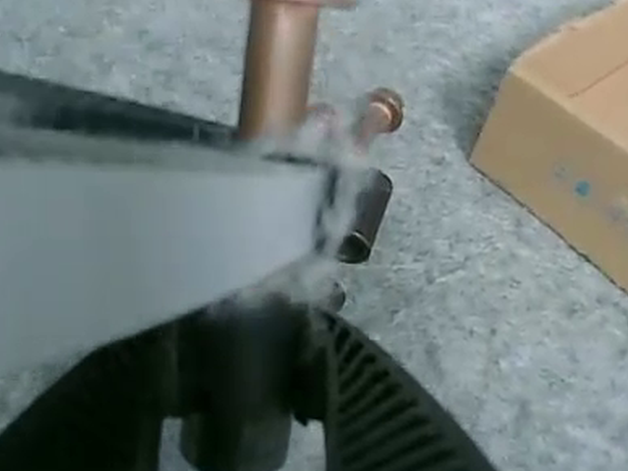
Need depth of the spot at pixel column 384, row 198 from the camera. No need to be exact. Say it as you would aloud.

twenty-six centimetres

Determine whether the spot at pixel column 12, row 292 is positioned at a distance of less than 10 centimetres from the camera. Write 1 for yes and 0 for no.

1

I need to know: is the spot at pixel column 172, row 83 over 20 centimetres from the camera? Write 1 for yes and 0 for no.

1

depth from camera for the spot at pixel column 72, row 78
No need to be exact. Say it as you would aloud.

twenty-nine centimetres

Judging from the image, how far is the spot at pixel column 457, row 227 from the spot at pixel column 172, row 83? No need to be exact. Say it as you would aloud.

thirteen centimetres

I want to know how far the spot at pixel column 457, row 227 is from the camera. No need to be exact. Say it as you would aloud.

twenty-seven centimetres

